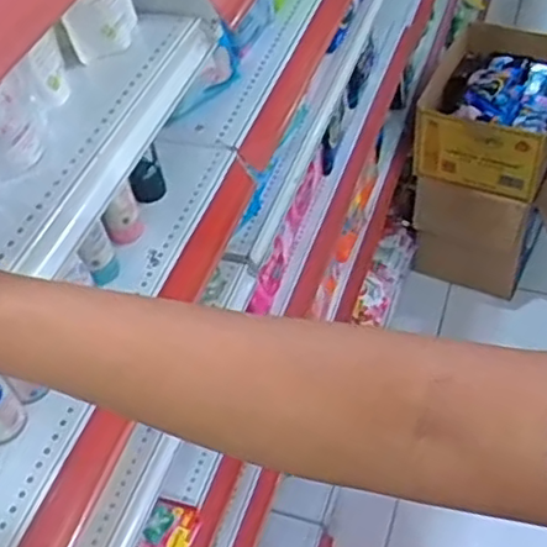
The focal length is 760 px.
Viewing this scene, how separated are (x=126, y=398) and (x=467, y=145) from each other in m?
1.41

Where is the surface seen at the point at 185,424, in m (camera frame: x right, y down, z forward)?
(-0.040, 0.069, 0.351)

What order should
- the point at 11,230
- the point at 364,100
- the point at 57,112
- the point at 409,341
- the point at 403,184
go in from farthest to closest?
1. the point at 403,184
2. the point at 364,100
3. the point at 57,112
4. the point at 11,230
5. the point at 409,341

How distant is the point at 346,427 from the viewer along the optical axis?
34.5 centimetres

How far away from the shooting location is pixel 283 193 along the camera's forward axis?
1073 millimetres

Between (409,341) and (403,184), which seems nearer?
(409,341)

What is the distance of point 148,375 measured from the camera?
1.121 feet

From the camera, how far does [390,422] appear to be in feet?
1.12

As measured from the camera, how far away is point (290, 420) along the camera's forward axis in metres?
0.35

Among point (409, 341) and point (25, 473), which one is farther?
point (25, 473)

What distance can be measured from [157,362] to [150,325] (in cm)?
1.7

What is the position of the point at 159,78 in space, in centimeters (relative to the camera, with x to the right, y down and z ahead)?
(-9.6, -16.5, 65.1)

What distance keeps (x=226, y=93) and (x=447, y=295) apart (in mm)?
1227

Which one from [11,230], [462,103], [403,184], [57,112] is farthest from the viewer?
[403,184]

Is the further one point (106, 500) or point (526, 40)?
point (526, 40)

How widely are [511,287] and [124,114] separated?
148.3 cm

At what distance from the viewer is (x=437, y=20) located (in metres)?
2.12

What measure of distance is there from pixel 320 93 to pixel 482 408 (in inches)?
37.59

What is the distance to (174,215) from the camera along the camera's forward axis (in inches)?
30.21

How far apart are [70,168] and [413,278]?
57.66 inches

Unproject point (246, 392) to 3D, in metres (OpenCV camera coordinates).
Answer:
(-0.012, 0.054, 0.345)

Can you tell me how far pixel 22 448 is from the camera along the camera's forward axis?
59.1 cm

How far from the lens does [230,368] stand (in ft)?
1.13
